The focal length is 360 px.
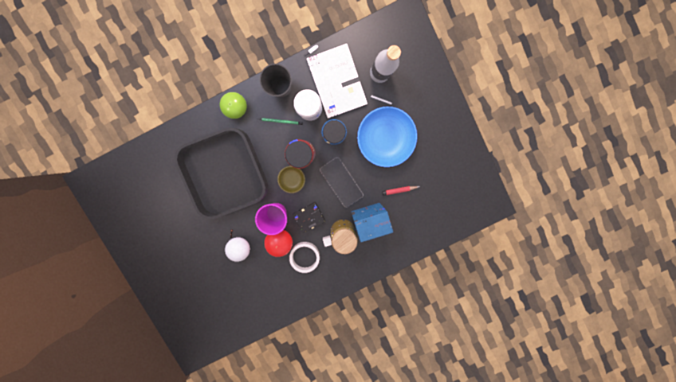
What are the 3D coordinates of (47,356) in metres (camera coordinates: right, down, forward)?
(-0.636, 0.362, 0.781)

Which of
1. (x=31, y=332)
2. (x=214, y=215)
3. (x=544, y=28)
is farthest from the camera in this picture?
(x=544, y=28)

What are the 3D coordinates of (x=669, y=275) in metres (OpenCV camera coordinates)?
(1.746, 0.447, 1.883)

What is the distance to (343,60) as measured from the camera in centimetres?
103.5

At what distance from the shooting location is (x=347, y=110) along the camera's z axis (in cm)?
105.3

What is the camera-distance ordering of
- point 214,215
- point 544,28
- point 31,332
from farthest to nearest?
point 544,28, point 214,215, point 31,332

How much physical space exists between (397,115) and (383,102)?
5.8cm

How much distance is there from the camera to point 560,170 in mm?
1798

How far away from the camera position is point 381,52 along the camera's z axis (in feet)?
2.968

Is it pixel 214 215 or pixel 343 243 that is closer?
pixel 343 243

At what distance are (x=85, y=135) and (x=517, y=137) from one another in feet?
6.921

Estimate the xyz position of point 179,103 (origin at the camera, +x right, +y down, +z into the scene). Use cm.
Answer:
(-75.9, -42.3, 171.4)

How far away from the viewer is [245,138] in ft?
3.351

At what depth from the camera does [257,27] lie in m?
1.678

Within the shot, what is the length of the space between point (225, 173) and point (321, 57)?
44.8 centimetres

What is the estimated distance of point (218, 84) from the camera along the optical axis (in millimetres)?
1707

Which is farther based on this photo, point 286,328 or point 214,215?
point 286,328

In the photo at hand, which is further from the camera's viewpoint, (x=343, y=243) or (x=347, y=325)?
(x=347, y=325)

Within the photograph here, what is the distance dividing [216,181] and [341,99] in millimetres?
449

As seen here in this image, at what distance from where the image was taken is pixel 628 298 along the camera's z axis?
1894mm

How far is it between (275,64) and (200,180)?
416 mm

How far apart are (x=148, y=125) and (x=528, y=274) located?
6.738ft

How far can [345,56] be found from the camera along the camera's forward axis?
3.389 feet
